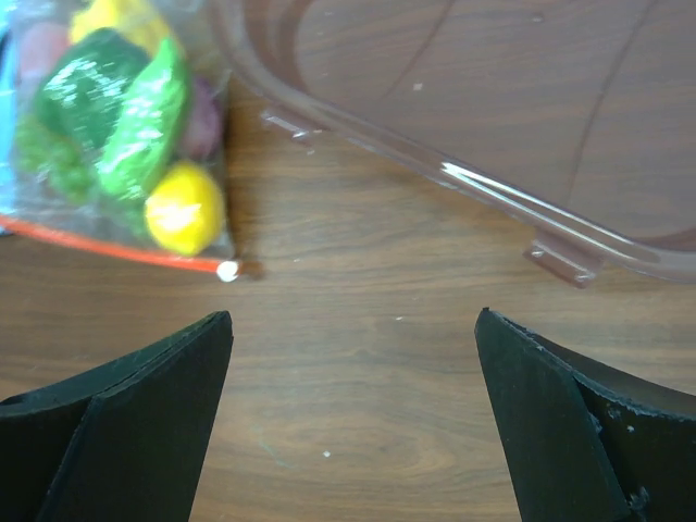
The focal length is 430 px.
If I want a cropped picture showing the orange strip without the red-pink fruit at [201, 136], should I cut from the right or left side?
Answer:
Right
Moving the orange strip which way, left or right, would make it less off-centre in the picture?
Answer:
Right
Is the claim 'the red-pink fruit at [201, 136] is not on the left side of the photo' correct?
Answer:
No
